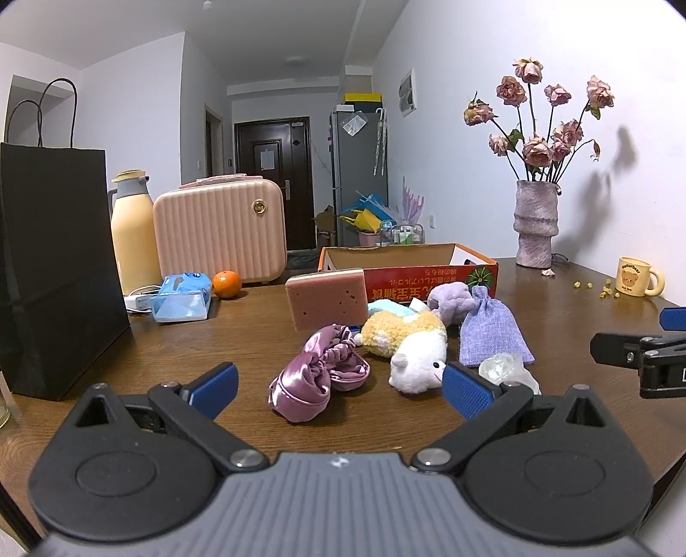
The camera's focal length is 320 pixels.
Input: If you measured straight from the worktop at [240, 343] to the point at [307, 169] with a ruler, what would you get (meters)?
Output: About 4.72 metres.
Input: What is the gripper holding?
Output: Nothing
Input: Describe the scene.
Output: A brown wooden table in a white-walled home holds a pink case, a black bag, a yellow jug, a red box, a yellow mug and a vase of dusty pink flowers. Nearer the gripper are a shiny purple-pink bunched cloth, a plush toy and a small lavender pouch. A dark door and a grey fridge stand in the background.
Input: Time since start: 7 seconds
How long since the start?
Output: 7 seconds
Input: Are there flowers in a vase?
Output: Yes
